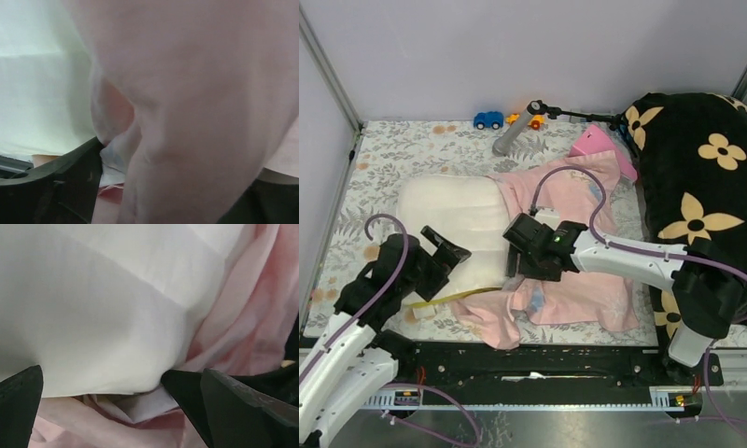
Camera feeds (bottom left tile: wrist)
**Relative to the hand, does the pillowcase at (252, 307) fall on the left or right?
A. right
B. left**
A

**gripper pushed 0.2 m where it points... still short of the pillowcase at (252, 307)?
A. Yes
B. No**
B

